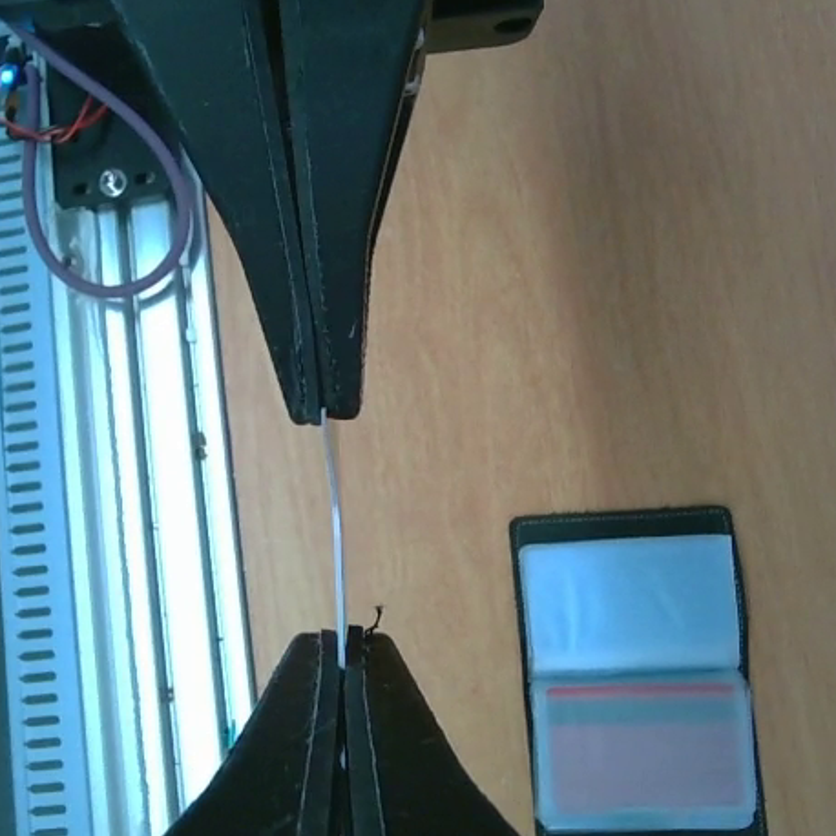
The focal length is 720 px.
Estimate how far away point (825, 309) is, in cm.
35.0
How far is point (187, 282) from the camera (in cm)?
38.9
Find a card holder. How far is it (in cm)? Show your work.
Pixel: (630, 606)
Opposite edges: (524, 692), (748, 673)
Apparent span = √((748 - 524)² + (692 - 673)²) = 225 px
Real span ≈ 10.2 cm
Distance = focal length × real span / apparent span = 720 × 10.2 / 225 = 32.6 cm
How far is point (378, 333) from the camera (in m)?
0.374
